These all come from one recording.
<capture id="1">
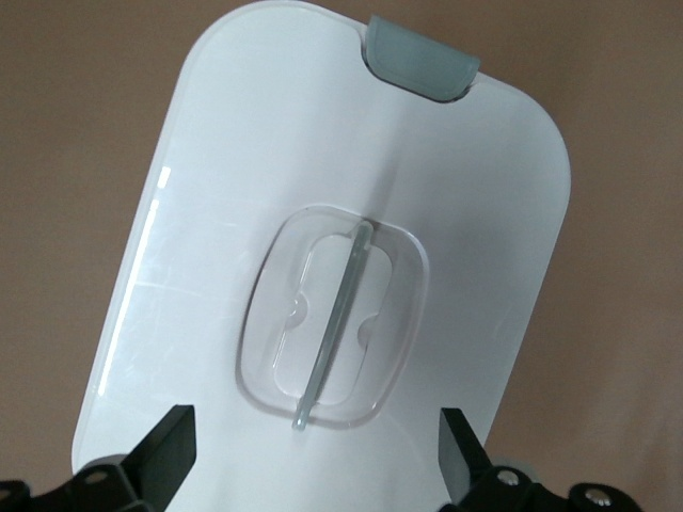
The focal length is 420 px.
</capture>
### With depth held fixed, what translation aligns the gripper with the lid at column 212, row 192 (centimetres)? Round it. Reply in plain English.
Slide 6 cm left and 9 cm up.

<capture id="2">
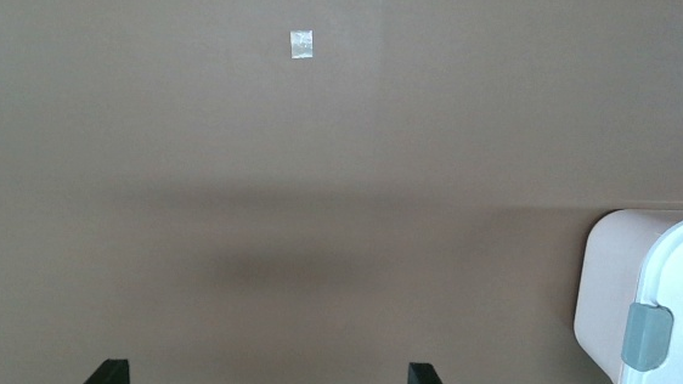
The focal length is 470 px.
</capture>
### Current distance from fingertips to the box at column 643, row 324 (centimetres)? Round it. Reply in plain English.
About 44 cm from the box at column 643, row 324.

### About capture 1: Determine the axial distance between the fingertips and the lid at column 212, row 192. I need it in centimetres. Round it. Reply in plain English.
7 cm from the fingertips.

